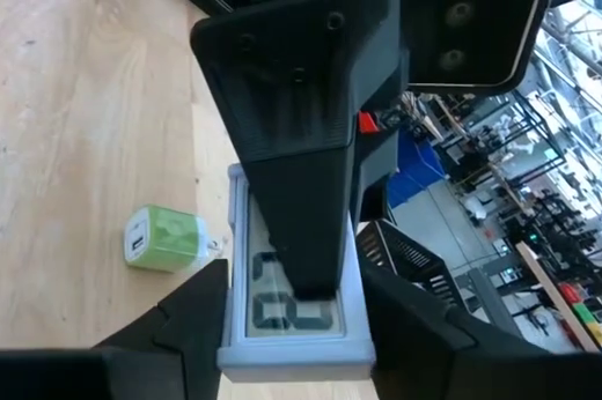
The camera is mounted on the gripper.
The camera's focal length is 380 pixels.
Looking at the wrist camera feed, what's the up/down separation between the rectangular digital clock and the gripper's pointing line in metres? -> 0.003 metres down
